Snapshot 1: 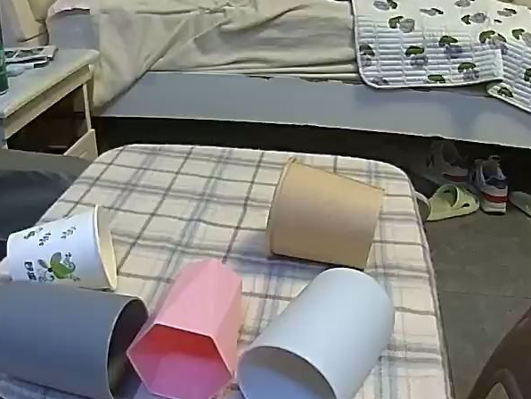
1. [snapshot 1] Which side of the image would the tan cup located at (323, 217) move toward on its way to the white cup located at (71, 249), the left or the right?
left
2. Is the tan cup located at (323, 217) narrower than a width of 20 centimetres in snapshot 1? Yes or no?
yes
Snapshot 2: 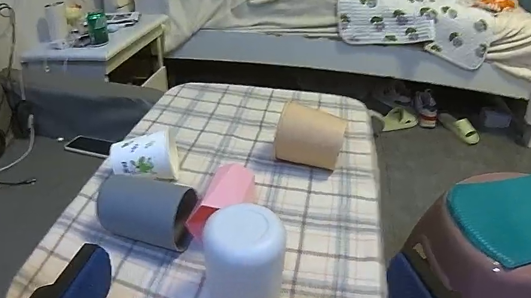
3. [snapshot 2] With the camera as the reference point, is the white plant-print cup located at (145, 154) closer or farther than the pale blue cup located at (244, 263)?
farther
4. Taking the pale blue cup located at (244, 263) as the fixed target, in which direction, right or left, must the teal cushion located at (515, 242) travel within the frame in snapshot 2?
left
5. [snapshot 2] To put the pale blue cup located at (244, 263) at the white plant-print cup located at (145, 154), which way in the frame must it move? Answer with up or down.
up
